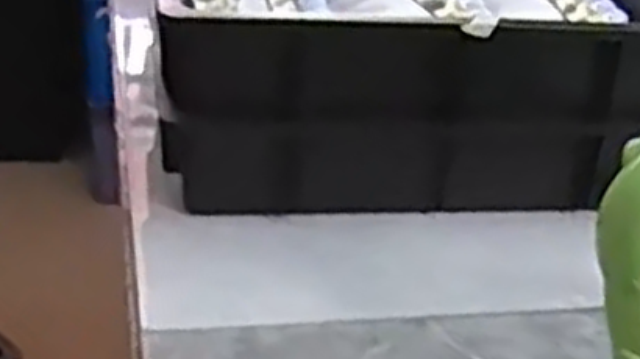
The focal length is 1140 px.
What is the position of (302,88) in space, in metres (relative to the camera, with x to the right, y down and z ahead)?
(-0.013, -0.065, 0.820)

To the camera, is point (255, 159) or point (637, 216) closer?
point (637, 216)

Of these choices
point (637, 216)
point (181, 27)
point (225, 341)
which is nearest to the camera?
point (637, 216)

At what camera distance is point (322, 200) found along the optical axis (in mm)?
889

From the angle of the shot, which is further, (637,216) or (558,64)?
(558,64)

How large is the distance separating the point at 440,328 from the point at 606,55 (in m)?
0.253

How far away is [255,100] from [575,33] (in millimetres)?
243

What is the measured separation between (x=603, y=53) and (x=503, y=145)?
0.105 m

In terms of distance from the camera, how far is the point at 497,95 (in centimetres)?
85.9

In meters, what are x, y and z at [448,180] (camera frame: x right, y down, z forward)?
(0.101, 0.001, 0.892)

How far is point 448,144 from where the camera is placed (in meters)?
0.873

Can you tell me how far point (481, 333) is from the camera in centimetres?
78.1

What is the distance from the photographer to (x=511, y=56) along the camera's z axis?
33.17 inches

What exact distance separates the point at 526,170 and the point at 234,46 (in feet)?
0.850

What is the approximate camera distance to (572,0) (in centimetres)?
103.2

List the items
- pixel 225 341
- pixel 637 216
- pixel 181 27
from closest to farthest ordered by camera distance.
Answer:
pixel 637 216 → pixel 225 341 → pixel 181 27

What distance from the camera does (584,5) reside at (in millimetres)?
1020

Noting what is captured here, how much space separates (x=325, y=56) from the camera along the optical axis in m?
0.804

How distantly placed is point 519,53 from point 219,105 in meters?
0.225

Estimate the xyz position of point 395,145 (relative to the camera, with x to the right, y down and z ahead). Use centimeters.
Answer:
(5.8, -2.6, 86.6)

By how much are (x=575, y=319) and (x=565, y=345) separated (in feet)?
0.114

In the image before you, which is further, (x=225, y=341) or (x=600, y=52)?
(x=600, y=52)

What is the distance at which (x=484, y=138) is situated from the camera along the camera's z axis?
878mm
